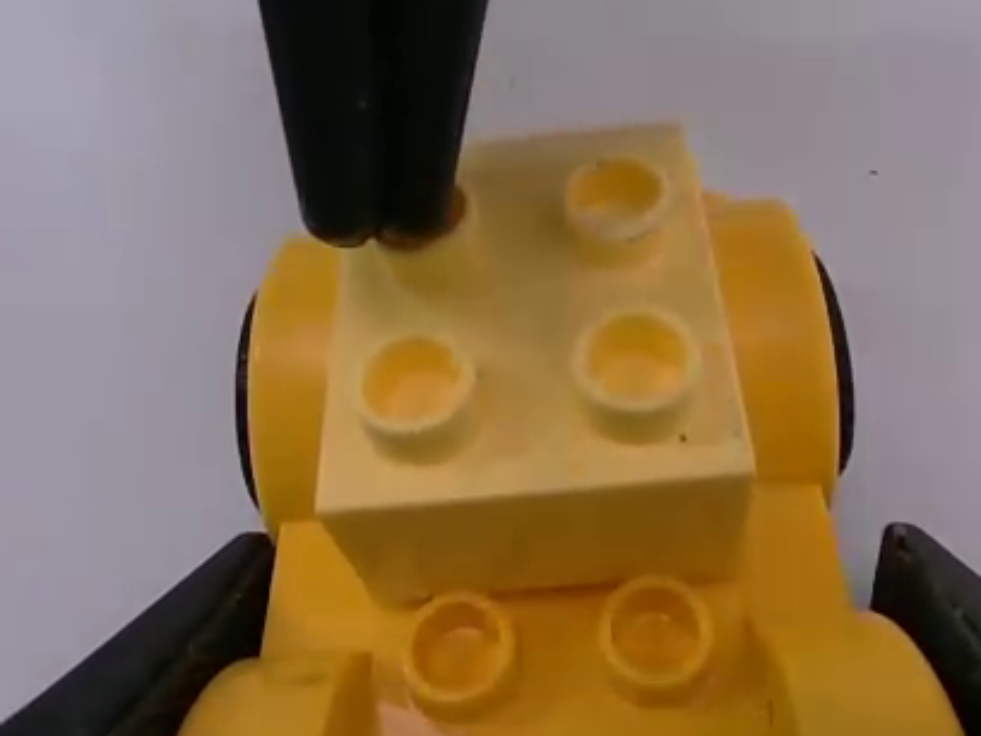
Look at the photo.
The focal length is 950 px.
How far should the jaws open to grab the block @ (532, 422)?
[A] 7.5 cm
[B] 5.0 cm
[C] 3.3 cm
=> [C] 3.3 cm
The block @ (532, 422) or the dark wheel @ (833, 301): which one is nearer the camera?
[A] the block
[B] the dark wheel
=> [A] the block
